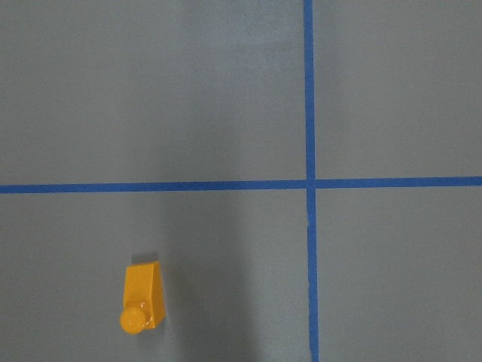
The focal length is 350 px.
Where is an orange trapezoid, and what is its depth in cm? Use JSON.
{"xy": [144, 299], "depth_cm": 36.0}
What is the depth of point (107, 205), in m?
0.403
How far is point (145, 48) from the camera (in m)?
0.404
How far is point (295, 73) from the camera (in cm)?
38.9
